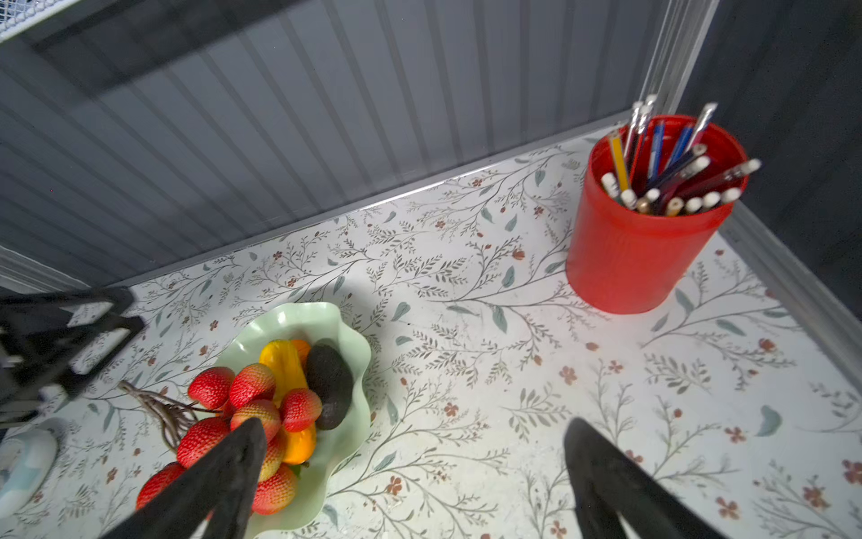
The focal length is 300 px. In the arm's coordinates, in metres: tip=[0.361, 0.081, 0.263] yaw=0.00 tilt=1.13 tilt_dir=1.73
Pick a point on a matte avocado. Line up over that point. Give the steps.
Matte avocado: pixel (329, 384)
Going straight down, the gripper lands at: (494, 479)
Error right in the image ≈ -0.164 m
Error up in the image ≈ 0.083 m
Image right, in the arm's axes = (cos(yaw), sin(yaw)) = (cos(0.00), sin(0.00)) = (1.000, 0.000)
Image up, in the arm's axes = (-sin(yaw), cos(yaw)) = (0.000, 1.000)
Move = error right · image right + error up · image up = -0.164 · (1.000, 0.000) + 0.083 · (0.000, 1.000) = (-0.164, 0.083) m
Target = tip + move = (0.361, 0.081) + (-0.164, 0.083) = (0.197, 0.164) m
Distance to move = √((-0.164)² + 0.083²) = 0.184 m
Lined up to begin with (within 0.02 m)? 0.184 ≥ 0.02, so no
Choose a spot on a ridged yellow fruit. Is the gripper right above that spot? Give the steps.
Ridged yellow fruit: pixel (280, 361)
Going straight down, the gripper lands at: (494, 479)
Error right in the image ≈ -0.206 m
Error up in the image ≈ 0.100 m
Image right, in the arm's axes = (cos(yaw), sin(yaw)) = (cos(0.00), sin(0.00)) = (1.000, 0.000)
Image up, in the arm's axes = (-sin(yaw), cos(yaw)) = (0.000, 1.000)
Move = error right · image right + error up · image up = -0.206 · (1.000, 0.000) + 0.100 · (0.000, 1.000) = (-0.206, 0.100) m
Target = tip + move = (0.361, 0.081) + (-0.206, 0.100) = (0.155, 0.181) m
Distance to move = √((-0.206)² + 0.100²) = 0.229 m
Lined up (within 0.02 m)? 0.229 ≥ 0.02, so no
